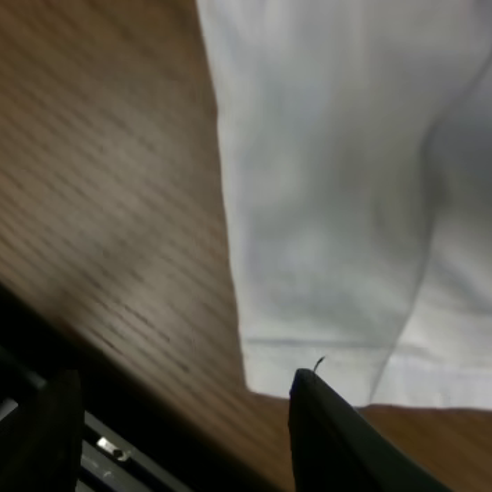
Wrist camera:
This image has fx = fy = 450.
The fingertips will meet the white garment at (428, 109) after a gripper-frame move of 7.0 centimetres right, 5.1 centimetres up and 6.4 centimetres forward.
